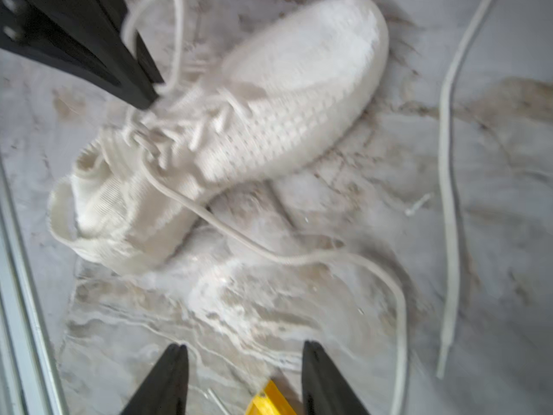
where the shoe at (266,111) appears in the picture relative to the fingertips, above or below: above
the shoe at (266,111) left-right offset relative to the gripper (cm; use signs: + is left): -1.1
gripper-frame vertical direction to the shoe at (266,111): up
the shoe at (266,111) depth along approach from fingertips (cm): 10.3
